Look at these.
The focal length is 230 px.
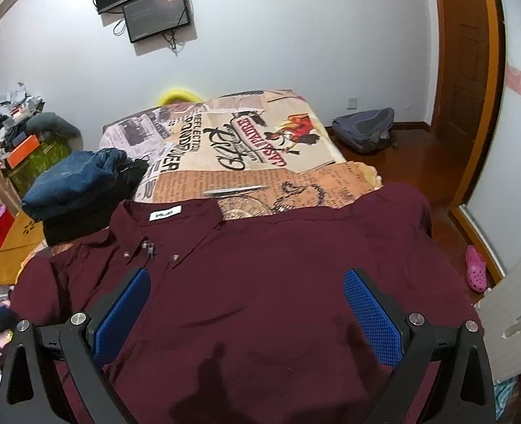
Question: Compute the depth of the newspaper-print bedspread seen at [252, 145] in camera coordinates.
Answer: 23.9 in.

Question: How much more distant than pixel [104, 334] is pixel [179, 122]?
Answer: 24.8 in.

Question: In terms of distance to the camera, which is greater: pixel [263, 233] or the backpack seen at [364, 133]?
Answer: The backpack seen at [364, 133].

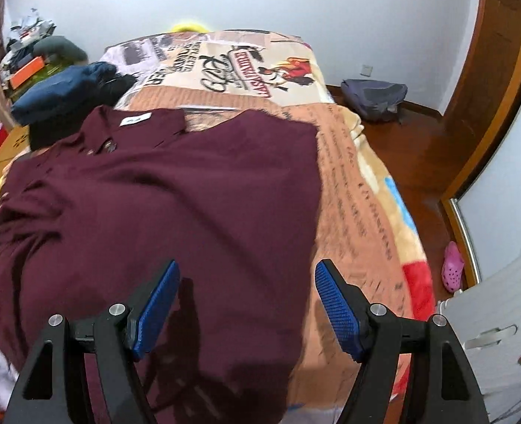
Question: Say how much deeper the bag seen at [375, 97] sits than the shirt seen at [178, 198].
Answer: 40.1 in.

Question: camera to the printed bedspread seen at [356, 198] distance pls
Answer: 9.7 in.

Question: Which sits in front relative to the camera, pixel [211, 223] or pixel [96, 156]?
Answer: Pixel [211, 223].

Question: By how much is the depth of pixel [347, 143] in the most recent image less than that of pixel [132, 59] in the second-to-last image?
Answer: 29.5 in.

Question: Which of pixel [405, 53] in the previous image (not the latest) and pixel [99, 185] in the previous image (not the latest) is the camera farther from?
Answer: Pixel [405, 53] in the previous image (not the latest).

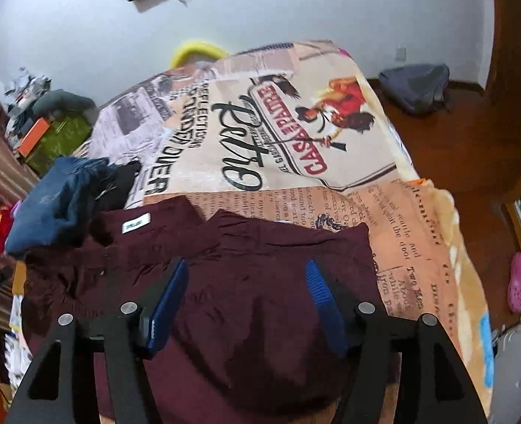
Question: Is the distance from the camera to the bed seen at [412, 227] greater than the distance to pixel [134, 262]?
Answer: No.

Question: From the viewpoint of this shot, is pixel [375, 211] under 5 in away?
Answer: No.

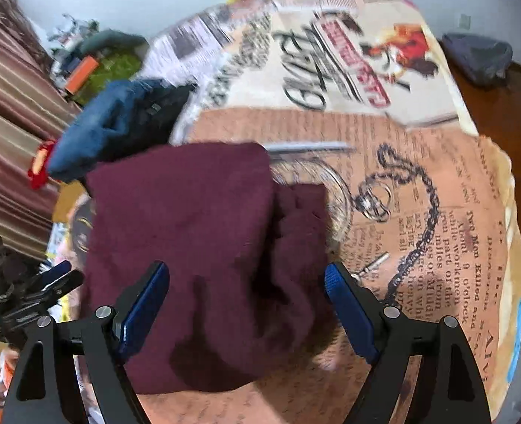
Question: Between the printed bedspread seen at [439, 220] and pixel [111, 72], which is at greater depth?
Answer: Pixel [111, 72].

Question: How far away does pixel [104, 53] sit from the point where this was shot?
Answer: 38.9 in.

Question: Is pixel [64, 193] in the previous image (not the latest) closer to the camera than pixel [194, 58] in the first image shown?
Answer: Yes.

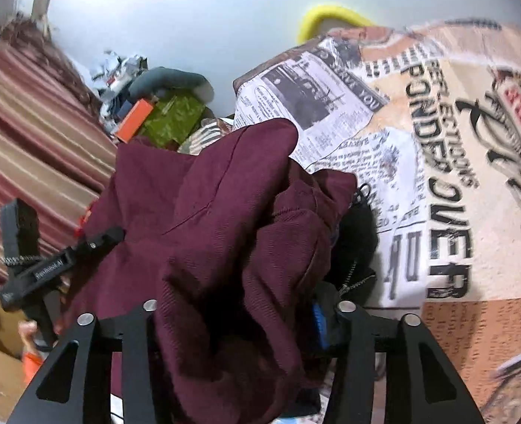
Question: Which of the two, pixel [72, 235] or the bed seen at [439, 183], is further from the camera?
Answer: Pixel [72, 235].

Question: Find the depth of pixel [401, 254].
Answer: 6.3 in.

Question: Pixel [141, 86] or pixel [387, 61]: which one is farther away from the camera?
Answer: Pixel [141, 86].

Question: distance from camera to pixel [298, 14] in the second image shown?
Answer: 39.7 in.

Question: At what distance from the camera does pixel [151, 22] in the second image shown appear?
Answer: 38.8 in.

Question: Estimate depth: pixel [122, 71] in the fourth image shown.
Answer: 46.3 in.

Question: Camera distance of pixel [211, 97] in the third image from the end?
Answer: 18.2 in.

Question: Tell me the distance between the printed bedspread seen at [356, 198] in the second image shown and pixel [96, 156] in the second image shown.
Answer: 13.7 in.

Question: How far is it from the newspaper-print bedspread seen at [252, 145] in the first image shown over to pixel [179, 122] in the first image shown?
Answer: 11.2 in.

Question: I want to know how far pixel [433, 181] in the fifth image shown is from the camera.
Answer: 6.4 in.

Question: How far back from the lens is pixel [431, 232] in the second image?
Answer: 33.6 in.

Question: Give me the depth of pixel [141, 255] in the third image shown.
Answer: 10.4 in.

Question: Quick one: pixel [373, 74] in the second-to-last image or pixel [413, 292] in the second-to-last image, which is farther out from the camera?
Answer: Pixel [373, 74] in the second-to-last image.

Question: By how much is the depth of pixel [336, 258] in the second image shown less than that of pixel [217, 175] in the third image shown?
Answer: 5.8 in.

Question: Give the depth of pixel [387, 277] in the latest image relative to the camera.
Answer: 6.3 in.

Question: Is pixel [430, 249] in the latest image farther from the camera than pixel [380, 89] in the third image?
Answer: No.

